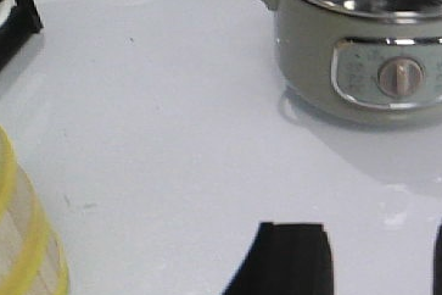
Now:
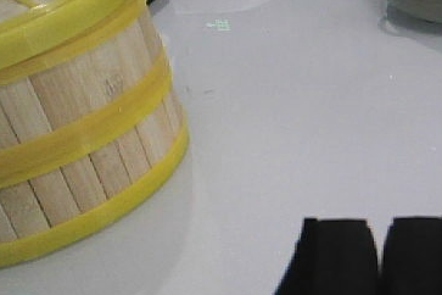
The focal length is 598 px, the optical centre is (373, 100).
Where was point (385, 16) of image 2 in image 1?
[285, 91]
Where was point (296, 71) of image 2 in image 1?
[188, 176]
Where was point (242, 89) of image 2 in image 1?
[129, 204]
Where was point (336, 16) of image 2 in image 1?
[233, 87]
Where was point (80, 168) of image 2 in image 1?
out of view
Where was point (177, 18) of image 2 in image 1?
[54, 75]
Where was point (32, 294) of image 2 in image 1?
out of view
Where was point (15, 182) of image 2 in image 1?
out of view
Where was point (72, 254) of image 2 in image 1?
out of view
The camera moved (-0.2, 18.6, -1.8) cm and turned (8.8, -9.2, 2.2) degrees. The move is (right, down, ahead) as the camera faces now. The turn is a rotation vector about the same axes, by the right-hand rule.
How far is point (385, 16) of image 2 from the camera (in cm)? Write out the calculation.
Match in image 1: (285, 91)
Lens distortion: small
With the camera's turn undone = (285, 91) rotated by (-8.8, 9.2, -2.2) degrees = (383, 185)
Shift in y = 185 - 16 = 169 px
Pixels from centre = 185 - 100 = 85 px
Depth = (focal length × move down - pixels from centre × move ahead) / shift = (598 × 18.6 - 85 × (-1.8)) / 169 = (11122.8 - (-153)) / 169 = 11275.8 / 169 = 66.7 cm
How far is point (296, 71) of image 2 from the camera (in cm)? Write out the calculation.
Match in image 1: (188, 176)
Lens distortion: small
With the camera's turn undone = (188, 176) rotated by (-8.8, 9.2, -2.2) degrees = (290, 273)
Shift in y = 273 - 71 = 202 px
Pixels from centre = 273 - 100 = 173 px
Depth = (focal length × move down - pixels from centre × move ahead) / shift = (598 × 18.6 - 173 × (-1.8)) / 202 = (11122.8 - (-311.4)) / 202 = 11434.2 / 202 = 56.6 cm
